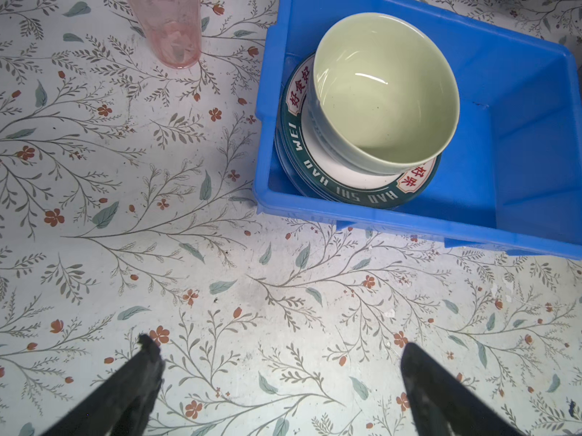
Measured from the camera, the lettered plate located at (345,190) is 27.7 cm away.
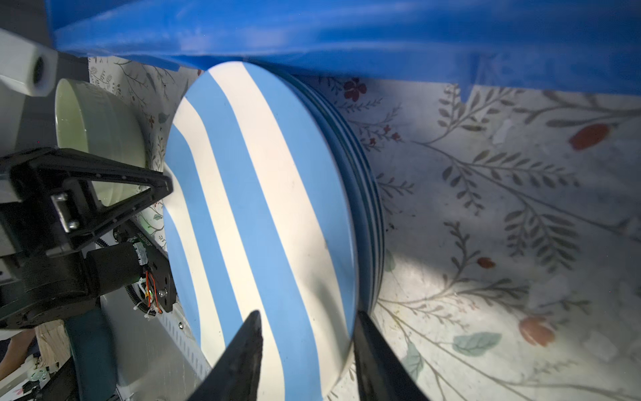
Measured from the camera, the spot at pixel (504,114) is 9.9 cm away.
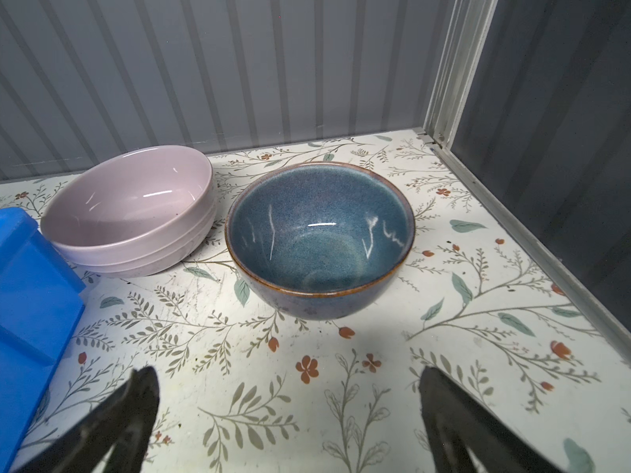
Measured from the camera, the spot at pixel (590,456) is 16.3 cm away.
